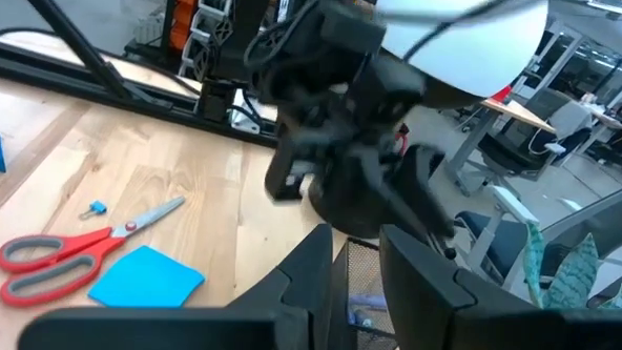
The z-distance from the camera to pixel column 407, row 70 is 28.7 centimetres.
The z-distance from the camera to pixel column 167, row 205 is 42.1 centimetres.
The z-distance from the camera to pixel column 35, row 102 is 48.7 centimetres.
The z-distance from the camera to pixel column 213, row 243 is 40.5 centimetres.
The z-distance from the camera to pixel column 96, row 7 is 291.1 centimetres.
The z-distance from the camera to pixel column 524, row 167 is 268.9 centimetres.
